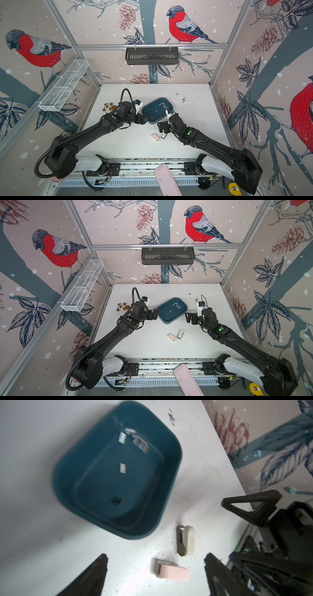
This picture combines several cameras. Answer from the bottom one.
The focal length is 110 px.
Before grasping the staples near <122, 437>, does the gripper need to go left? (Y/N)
Y.
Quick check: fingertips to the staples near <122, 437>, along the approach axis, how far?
Approx. 0.23 m.
